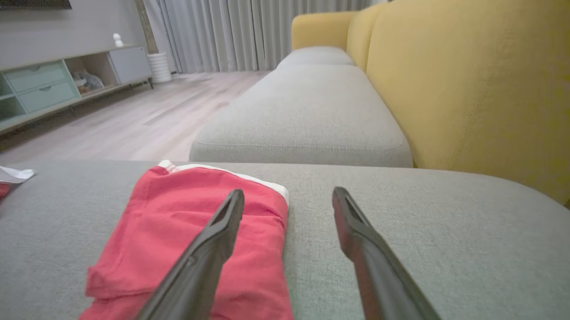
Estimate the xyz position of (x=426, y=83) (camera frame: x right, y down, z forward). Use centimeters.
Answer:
(34.6, -23.3, 52.9)

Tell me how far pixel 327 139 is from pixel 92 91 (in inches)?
101.80

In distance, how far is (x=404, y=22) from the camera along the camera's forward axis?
720mm

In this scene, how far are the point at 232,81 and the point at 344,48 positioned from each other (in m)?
1.410

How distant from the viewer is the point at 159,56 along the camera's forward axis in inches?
108.75

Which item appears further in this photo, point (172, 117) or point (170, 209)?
point (172, 117)

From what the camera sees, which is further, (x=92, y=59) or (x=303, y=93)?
(x=92, y=59)

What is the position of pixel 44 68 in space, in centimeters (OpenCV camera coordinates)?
(-184.7, -84.6, 156.7)

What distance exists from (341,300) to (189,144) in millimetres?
1359

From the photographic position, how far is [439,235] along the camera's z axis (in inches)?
8.80

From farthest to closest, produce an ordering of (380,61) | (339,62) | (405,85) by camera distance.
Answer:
(339,62), (380,61), (405,85)

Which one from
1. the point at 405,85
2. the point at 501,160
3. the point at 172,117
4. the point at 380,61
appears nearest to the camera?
the point at 501,160

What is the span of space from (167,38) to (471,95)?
4.148 meters

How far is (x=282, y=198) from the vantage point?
0.752 feet

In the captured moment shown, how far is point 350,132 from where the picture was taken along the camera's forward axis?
1.692ft

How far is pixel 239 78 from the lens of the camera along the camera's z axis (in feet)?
9.464

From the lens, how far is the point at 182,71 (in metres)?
3.553

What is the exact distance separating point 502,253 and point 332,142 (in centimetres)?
34.9

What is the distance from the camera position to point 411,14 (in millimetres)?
673

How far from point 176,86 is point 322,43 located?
6.053 ft

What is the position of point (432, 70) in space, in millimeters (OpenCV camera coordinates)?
(345, -254, 505)

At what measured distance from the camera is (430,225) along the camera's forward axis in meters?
0.235

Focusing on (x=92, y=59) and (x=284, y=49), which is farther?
(x=284, y=49)
